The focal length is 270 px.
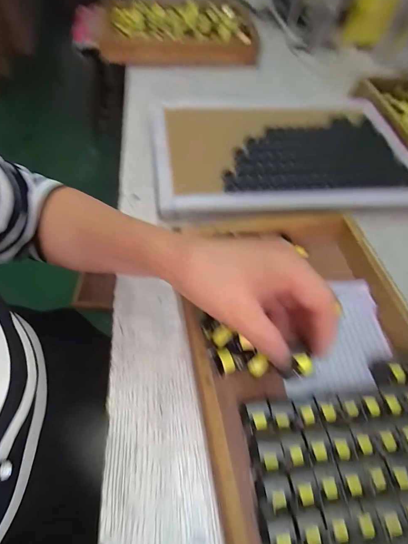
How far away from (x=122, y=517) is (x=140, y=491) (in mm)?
21

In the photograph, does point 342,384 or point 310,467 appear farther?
point 342,384

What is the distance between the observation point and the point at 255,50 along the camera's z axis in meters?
0.67

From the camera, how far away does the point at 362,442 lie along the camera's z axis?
22.7 cm

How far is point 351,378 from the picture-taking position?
27.2 cm

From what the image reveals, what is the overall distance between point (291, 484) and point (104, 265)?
241 millimetres

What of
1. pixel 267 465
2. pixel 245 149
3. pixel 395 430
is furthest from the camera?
pixel 245 149

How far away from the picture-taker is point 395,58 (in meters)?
0.77

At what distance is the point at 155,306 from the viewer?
0.995 feet

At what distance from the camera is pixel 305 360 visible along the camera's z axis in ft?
0.66

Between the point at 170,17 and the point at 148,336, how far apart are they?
72.2 centimetres

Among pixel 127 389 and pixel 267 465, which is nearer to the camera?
pixel 267 465

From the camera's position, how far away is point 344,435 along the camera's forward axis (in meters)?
0.23

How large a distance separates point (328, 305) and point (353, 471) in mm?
141

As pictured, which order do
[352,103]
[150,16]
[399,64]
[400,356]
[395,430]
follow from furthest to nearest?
[399,64], [150,16], [352,103], [400,356], [395,430]

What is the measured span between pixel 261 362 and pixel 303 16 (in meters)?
0.88

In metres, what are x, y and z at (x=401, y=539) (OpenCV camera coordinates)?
(0.139, 0.194, 0.190)

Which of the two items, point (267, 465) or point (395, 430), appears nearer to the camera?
point (267, 465)

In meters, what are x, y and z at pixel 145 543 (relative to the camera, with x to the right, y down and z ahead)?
(-0.046, 0.211, 0.180)

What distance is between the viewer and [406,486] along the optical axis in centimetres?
21.2

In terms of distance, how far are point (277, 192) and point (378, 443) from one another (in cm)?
30.2

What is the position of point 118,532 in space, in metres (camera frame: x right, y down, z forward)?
(-0.068, 0.206, 0.181)

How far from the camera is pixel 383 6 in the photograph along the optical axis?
2.516 ft
